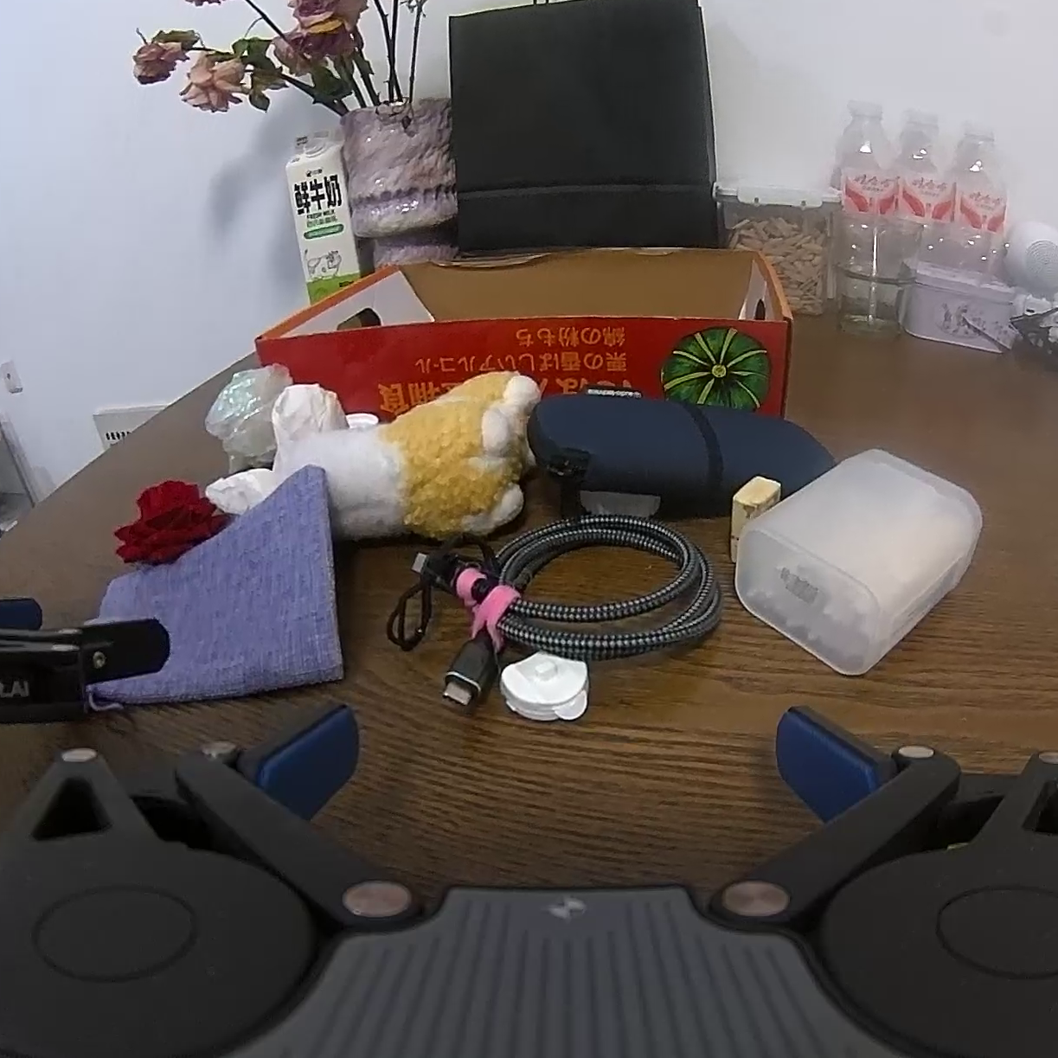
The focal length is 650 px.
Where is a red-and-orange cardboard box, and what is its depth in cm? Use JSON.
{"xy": [690, 325], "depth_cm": 31.9}
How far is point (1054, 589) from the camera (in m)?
0.230
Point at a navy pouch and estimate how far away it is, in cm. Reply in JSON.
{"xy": [686, 454], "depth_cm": 26.6}
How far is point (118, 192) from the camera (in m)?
0.771
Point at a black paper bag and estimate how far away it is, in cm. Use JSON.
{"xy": [580, 103], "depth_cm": 50.0}
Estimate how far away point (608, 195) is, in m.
0.546
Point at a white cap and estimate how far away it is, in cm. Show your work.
Location: (547, 689)
Opposite edges: (501, 686), (587, 686)
Size in pixels = 587 - 501 = 86 px
True size ≈ 2.8 cm
Depth = focal length × true size / size in pixels = 650 × 2.8 / 86 = 21.2 cm
